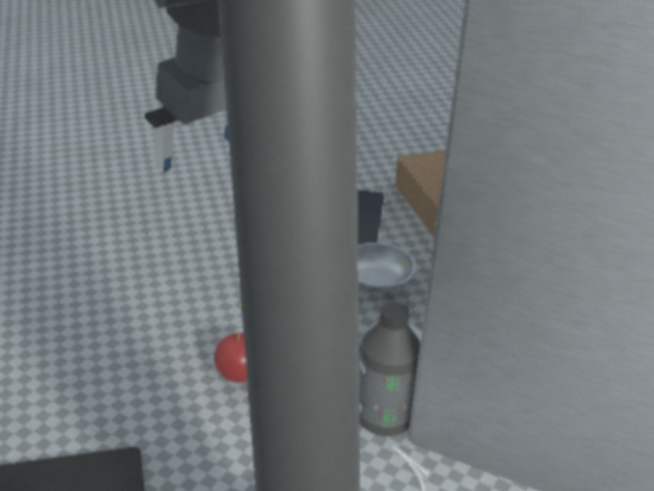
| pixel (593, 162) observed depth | 773 millimetres. |
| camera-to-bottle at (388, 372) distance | 992 millimetres. |
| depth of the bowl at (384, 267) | 1291 millimetres. |
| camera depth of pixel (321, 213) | 569 millimetres. |
